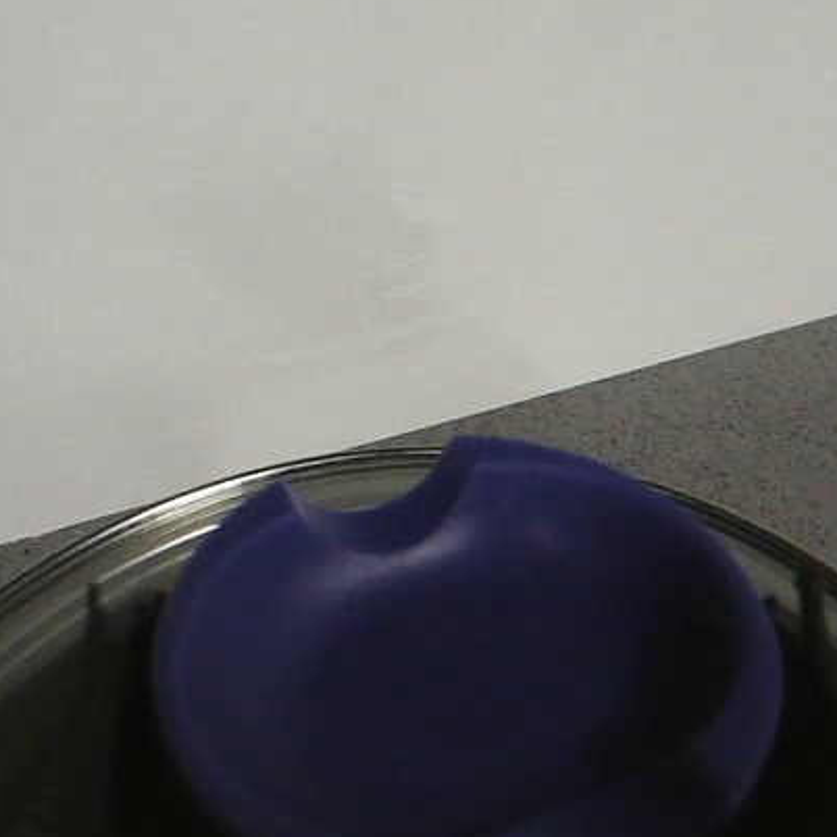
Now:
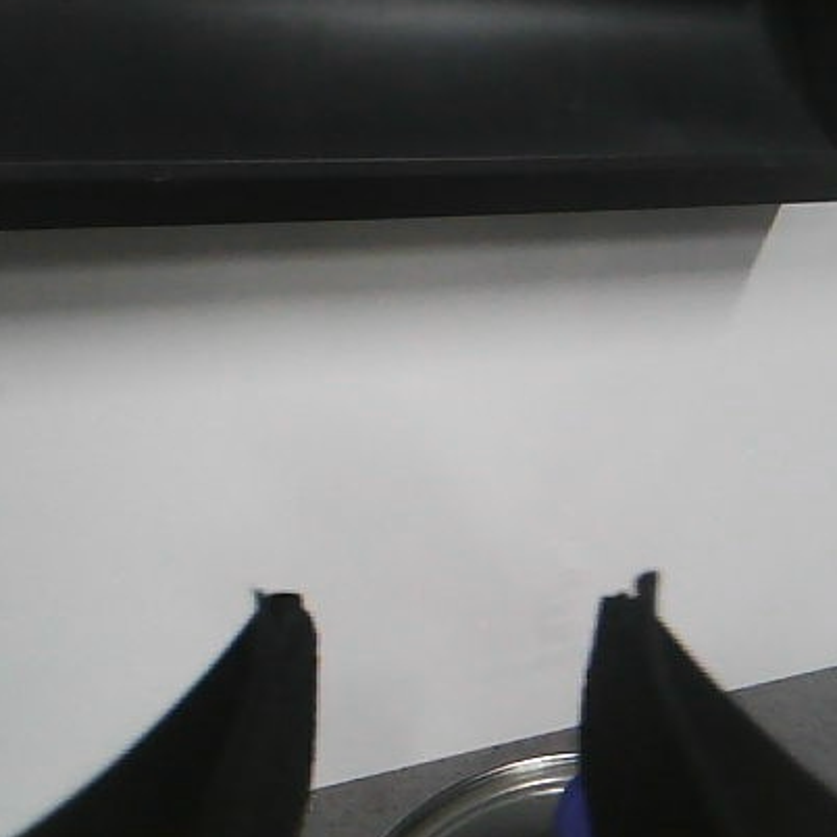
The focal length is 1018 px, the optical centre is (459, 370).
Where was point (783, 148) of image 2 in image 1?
out of view
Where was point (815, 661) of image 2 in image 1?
[726, 335]
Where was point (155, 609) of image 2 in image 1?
out of view
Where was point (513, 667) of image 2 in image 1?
[343, 356]
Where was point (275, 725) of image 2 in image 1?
on the gripper
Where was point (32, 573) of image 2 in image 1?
out of view
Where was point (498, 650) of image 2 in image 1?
[321, 335]
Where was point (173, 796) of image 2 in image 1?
on the gripper
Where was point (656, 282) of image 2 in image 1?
out of view
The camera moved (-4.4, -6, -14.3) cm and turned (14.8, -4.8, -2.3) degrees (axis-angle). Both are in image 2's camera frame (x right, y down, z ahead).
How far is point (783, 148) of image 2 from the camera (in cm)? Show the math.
Same point in image 1: out of view, so can't triangulate
Depth by eye ≈ 45.3 cm
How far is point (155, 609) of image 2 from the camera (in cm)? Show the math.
Same point in image 1: out of view, so can't triangulate
Depth by eye ≈ 46.6 cm
